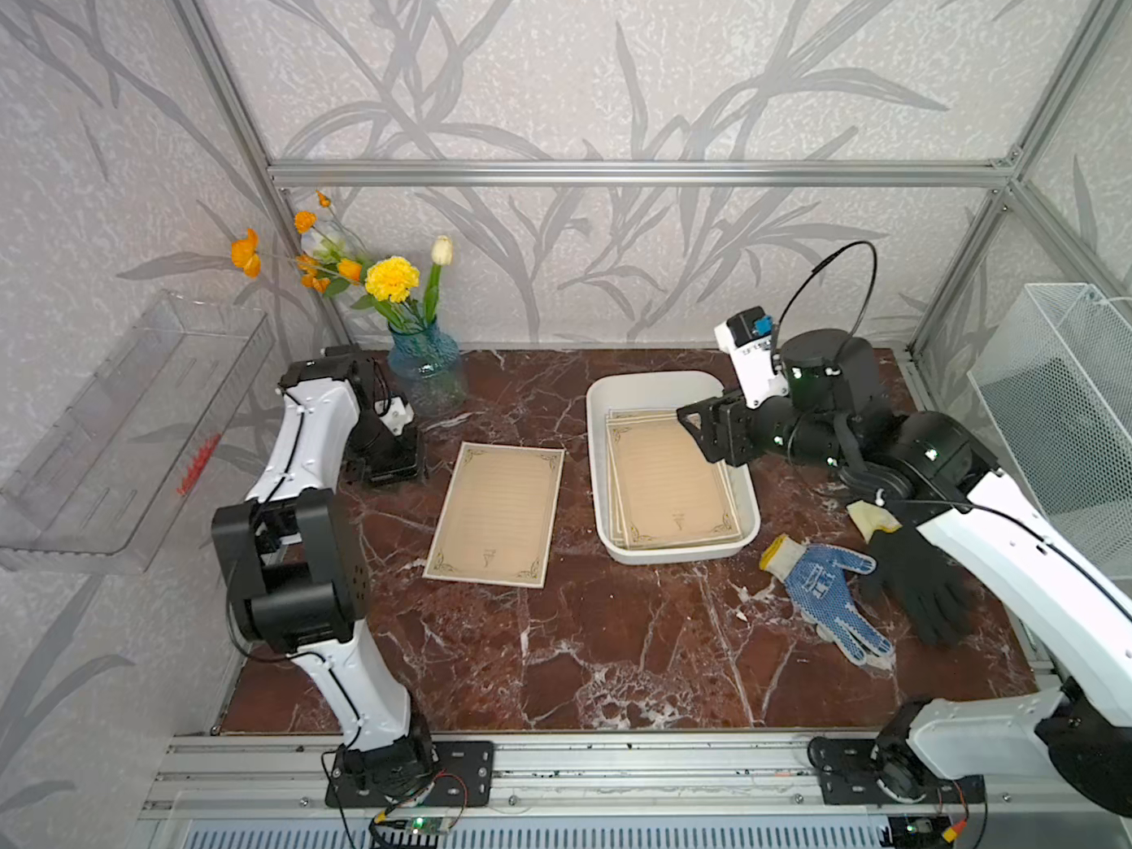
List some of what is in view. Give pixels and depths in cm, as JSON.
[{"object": "yellow orange flower bouquet", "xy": [328, 259], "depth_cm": 102.0}, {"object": "blue dotted work glove", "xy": [816, 577], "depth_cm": 91.6}, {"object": "red pen", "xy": [195, 468], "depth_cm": 66.7}, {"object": "blue glass vase", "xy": [428, 367], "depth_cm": 104.5}]
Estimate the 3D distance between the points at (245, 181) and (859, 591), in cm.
113.5
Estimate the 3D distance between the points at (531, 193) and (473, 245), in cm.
15.3
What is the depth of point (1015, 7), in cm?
80.3
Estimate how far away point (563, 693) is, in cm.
82.0
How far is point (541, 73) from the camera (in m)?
0.87
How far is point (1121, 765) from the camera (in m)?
0.41
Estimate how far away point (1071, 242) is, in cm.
85.6
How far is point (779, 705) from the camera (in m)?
0.81
